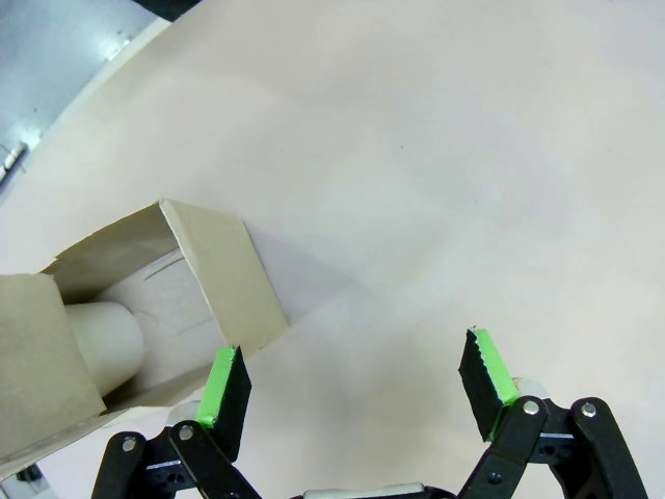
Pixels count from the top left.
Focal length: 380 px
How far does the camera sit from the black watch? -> no black watch in this image
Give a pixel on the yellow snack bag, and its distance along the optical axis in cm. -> not visible
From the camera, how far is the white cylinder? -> 21.4 centimeters
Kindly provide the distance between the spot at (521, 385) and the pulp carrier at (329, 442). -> pulp carrier not found
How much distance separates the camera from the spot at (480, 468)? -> 7.1 centimeters
